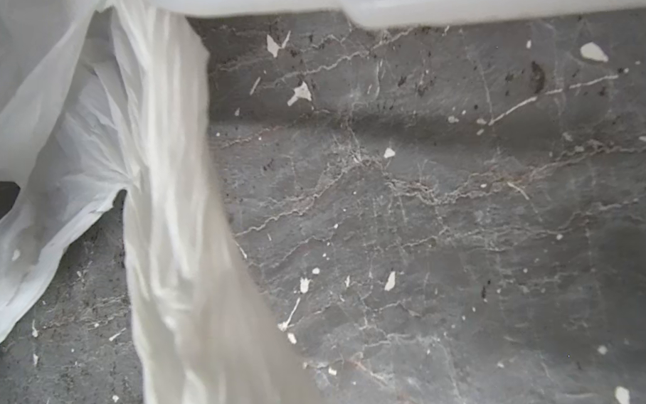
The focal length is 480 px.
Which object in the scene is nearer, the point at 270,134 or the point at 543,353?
the point at 543,353

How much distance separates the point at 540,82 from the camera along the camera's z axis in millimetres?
154

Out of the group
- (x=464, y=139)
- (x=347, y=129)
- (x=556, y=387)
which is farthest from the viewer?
(x=347, y=129)

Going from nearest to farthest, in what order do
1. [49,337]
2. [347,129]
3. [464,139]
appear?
1. [464,139]
2. [347,129]
3. [49,337]

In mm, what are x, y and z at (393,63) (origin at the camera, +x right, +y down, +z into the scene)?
(28, -49, 182)

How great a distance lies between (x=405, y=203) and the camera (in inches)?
6.90

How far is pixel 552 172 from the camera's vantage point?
150 mm

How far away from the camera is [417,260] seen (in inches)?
6.75

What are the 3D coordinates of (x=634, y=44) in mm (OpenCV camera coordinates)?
(100, -48, 140)

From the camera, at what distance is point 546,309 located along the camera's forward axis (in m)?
0.148

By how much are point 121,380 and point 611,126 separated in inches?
9.05

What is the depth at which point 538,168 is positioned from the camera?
0.500 feet

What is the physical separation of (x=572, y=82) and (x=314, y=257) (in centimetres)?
11.2

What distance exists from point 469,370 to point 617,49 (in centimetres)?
11.2

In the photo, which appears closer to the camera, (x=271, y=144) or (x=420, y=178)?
(x=420, y=178)

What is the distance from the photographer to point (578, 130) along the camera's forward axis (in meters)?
0.147

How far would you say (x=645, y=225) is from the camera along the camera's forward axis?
0.135 m

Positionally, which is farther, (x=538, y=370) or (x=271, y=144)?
(x=271, y=144)

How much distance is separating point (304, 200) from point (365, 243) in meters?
0.031

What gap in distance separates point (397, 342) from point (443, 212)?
0.158 feet

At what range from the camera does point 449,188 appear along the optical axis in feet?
0.549

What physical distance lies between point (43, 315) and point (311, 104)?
17.3cm

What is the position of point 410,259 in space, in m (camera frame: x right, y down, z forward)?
(0.033, 0.020, 0.173)
